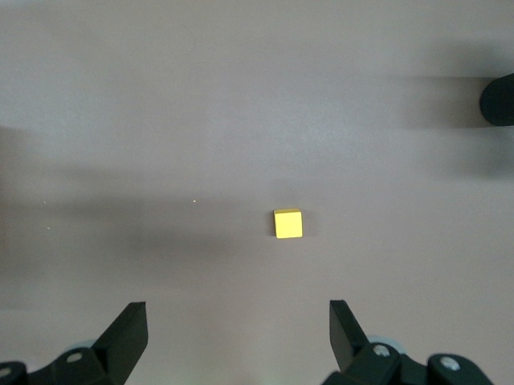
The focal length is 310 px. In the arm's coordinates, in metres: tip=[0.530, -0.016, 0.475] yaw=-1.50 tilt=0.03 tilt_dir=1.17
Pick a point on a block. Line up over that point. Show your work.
Block: at (288, 224)
Going straight down, the gripper lands at: (257, 198)
Offset right in the picture ≈ 0.061 m
Offset up in the picture ≈ -0.044 m
Picture right, in the arm's axes = (cos(yaw), sin(yaw)) = (cos(-1.50), sin(-1.50)) = (0.071, -0.997)
Picture up, in the arm's axes = (-sin(yaw), cos(yaw)) = (0.997, 0.071)
Move = offset right × picture right + offset up × picture up = 0.061 × (0.071, -0.997) + (-0.044) × (0.997, 0.071) = (-0.040, -0.064) m
New position = tip + move = (0.530, -0.016) + (-0.040, -0.064) = (0.490, -0.080) m
Distance to move = √((-0.040)² + (-0.064)²) = 0.075 m
Lined up already (within 0.02 m)? 0.075 ≥ 0.02, so no
